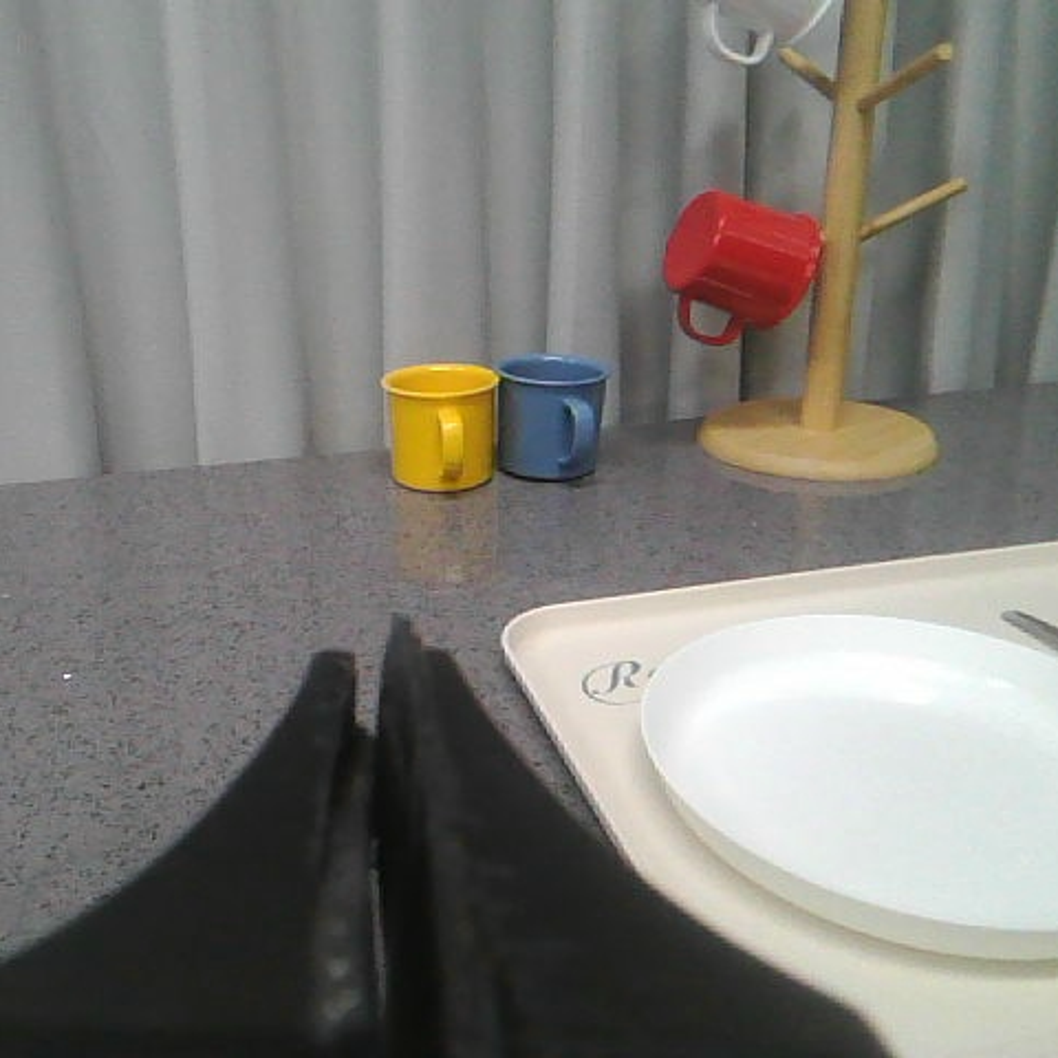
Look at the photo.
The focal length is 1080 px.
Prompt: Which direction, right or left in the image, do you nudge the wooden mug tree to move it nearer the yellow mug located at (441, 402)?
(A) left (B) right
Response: A

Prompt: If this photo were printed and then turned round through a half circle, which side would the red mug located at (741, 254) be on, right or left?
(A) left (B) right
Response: A

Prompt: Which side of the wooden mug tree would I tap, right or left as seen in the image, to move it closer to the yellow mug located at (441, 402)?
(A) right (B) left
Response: A

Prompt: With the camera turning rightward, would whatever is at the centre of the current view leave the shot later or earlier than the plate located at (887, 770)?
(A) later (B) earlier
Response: B

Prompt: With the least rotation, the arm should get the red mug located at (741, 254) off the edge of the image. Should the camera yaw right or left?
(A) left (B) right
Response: A

